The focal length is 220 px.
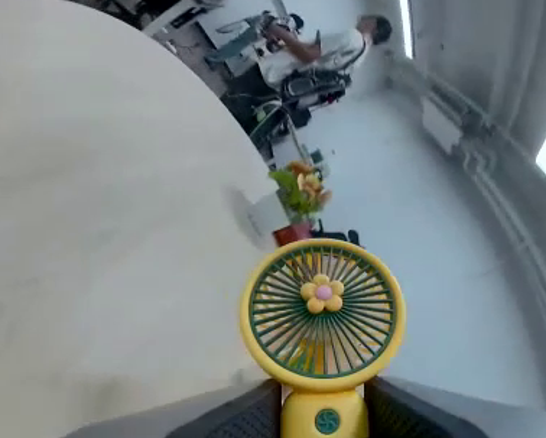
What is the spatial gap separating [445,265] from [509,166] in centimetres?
162.6

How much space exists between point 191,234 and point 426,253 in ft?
9.647

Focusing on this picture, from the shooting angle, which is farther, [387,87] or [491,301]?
[387,87]

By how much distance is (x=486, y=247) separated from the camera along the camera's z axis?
2017 millimetres

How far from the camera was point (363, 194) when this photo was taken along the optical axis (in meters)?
3.231

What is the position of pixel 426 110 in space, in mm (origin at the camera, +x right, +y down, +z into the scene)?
(2399, -1956, 3061)

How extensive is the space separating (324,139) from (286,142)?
77.4cm

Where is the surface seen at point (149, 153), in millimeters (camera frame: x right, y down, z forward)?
(-142, -79, 252)

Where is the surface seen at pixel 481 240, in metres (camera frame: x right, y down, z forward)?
(2.696, 0.128, 2.092)

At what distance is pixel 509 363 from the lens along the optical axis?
1.187 metres

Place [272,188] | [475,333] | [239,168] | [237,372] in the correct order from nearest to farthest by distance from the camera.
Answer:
[237,372] < [239,168] < [272,188] < [475,333]

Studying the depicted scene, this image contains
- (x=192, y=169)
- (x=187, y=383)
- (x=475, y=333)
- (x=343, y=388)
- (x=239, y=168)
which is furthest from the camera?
(x=475, y=333)

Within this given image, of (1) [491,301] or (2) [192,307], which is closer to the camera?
(2) [192,307]

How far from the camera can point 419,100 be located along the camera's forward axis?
367.9cm

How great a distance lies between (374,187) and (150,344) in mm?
3539

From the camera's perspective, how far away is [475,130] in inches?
90.42

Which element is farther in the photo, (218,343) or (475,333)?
(475,333)

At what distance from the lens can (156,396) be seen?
4.78 inches

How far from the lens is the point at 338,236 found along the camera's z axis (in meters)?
2.430

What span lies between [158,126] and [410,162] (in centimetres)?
383.3

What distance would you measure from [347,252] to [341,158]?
158.70 inches

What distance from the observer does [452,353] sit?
1581mm

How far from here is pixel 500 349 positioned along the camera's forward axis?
4.362 feet
